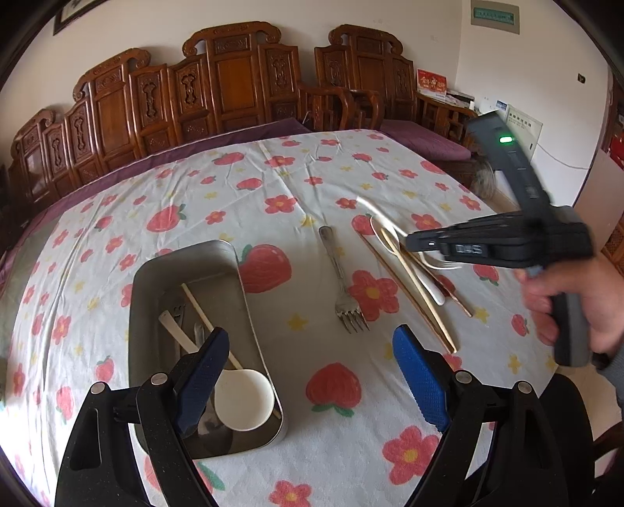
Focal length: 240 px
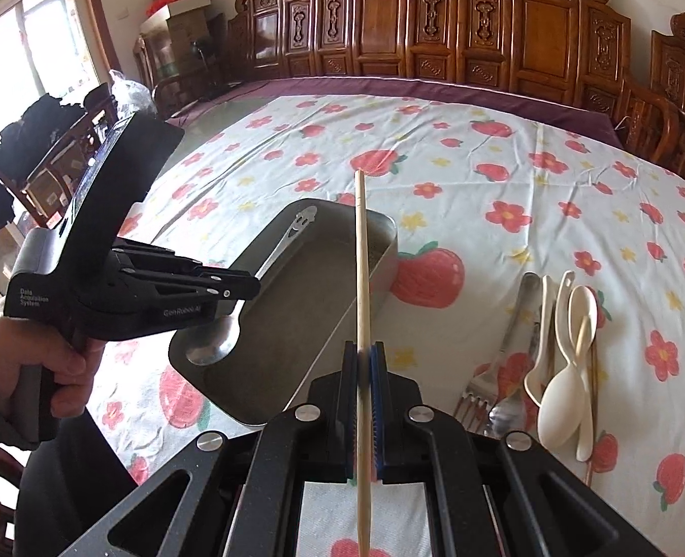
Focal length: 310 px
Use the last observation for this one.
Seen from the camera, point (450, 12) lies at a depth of 846 millimeters.
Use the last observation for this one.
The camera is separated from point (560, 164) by 384 millimeters.
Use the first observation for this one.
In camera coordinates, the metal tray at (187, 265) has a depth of 253 millimeters.
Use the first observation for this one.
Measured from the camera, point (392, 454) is 151 millimeters away.
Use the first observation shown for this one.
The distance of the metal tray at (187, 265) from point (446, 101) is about 1887 millimeters.
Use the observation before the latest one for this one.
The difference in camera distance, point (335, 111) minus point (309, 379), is 597 millimeters.
